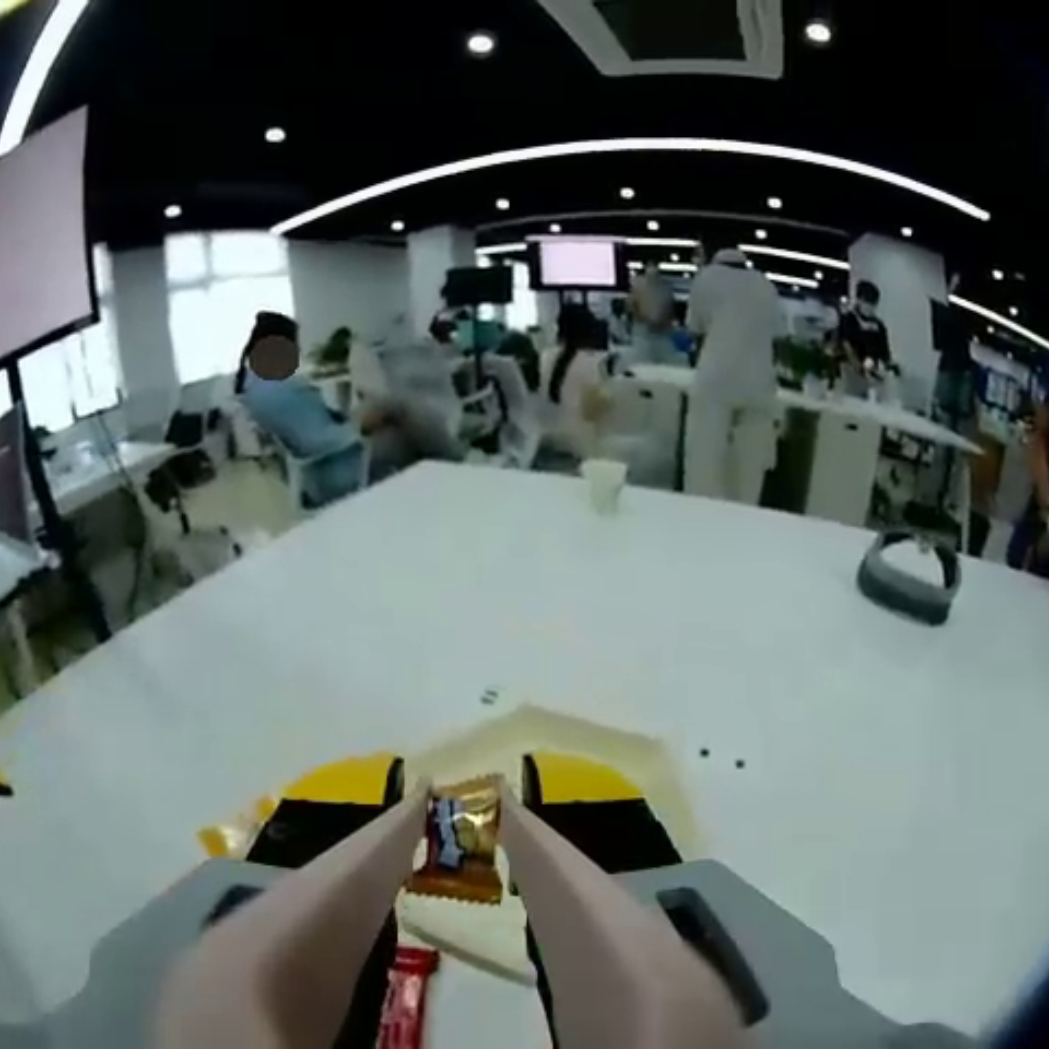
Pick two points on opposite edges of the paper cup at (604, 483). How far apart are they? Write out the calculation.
Real size ≈ 9.0 cm
Endpoints: (604, 460), (604, 514)
Size in pixels = 514 - 460 = 54 px
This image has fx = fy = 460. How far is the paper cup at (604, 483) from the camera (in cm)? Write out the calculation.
Depth = focal length * real size / size in pixels = 460 * 9.0 / 54 = 76.7 cm
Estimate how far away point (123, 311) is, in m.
3.225
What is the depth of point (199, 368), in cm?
413.6
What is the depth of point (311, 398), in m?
1.666
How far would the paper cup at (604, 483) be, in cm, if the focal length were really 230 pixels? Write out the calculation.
Depth = focal length * real size / size in pixels = 230 * 9.0 / 54 = 38.3 cm
